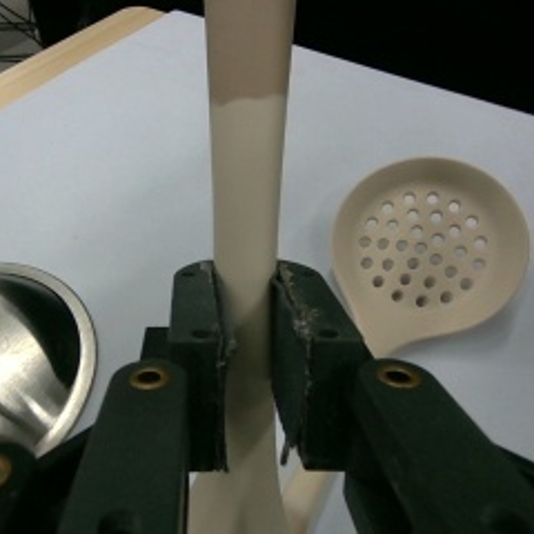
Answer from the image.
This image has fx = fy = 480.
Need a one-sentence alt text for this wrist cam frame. A black two-jaw gripper holds a beige utensil above a white table with other kitchenware on it.
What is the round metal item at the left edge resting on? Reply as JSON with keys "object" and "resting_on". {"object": "round metal item", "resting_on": "white tabletop"}
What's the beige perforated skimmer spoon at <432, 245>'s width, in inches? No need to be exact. 4in
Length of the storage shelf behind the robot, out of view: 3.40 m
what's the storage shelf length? 3.40 m
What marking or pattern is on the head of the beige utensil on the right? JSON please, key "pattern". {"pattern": "many small round holes"}
